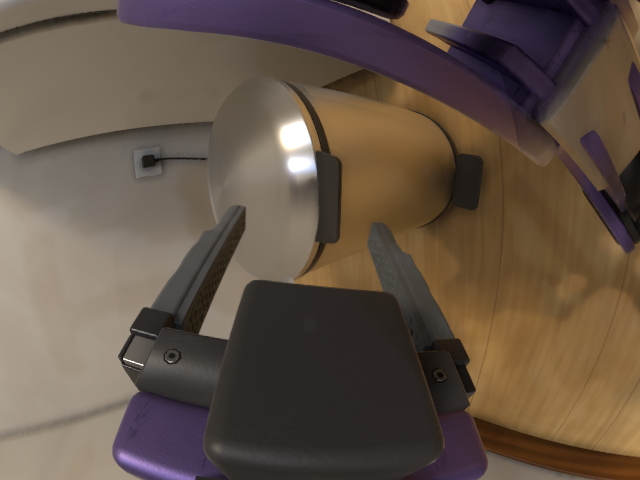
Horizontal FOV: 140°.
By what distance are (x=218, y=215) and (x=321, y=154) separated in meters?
0.175

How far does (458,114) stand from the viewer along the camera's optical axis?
0.401 m

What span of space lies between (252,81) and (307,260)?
193 millimetres

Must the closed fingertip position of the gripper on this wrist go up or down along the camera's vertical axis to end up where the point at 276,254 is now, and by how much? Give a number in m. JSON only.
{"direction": "down", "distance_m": 0.023}

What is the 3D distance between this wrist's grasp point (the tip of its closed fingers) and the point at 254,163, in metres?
0.097

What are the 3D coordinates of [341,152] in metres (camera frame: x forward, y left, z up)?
(0.224, -0.019, 0.078)

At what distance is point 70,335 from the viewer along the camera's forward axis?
1.633ft

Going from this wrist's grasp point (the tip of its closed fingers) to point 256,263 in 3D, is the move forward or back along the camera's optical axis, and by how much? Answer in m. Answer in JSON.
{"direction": "forward", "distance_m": 0.112}

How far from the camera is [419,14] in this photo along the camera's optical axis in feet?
1.226

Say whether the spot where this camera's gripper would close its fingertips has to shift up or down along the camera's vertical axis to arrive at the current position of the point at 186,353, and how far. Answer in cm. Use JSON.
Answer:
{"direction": "down", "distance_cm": 3.7}

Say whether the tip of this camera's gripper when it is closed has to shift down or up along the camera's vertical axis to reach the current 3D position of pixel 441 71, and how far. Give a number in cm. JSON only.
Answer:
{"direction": "up", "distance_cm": 2.7}

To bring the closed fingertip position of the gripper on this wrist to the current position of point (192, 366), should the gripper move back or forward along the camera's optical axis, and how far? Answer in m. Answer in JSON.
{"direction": "back", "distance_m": 0.117}

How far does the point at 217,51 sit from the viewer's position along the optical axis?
325 mm

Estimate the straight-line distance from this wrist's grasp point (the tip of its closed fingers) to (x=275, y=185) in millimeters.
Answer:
68

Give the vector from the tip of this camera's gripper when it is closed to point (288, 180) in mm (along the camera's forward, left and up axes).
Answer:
(40, 18, 39)

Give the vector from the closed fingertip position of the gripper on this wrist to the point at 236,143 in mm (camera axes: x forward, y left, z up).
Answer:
(69, 74, 85)

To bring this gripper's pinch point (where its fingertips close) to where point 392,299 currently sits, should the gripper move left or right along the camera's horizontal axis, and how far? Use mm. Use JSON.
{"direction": "right", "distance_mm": 22}

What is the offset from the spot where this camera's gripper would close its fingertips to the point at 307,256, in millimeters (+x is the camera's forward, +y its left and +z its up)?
(70, 4, -24)

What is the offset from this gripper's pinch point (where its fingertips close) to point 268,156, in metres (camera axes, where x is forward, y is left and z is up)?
(0.045, 0.036, 0.062)

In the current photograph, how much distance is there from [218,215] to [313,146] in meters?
0.170
